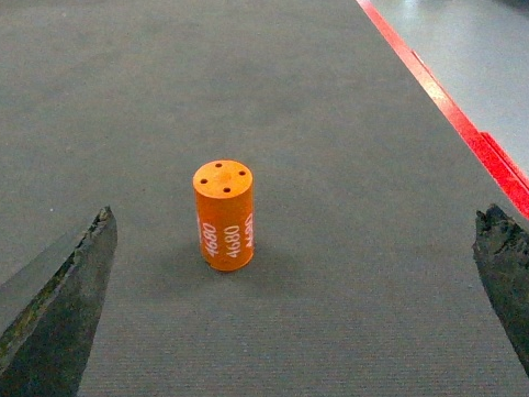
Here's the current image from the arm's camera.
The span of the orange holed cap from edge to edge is 0.04 metres.
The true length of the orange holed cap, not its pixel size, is 0.09 metres.
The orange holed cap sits 0.32 metres from the camera.
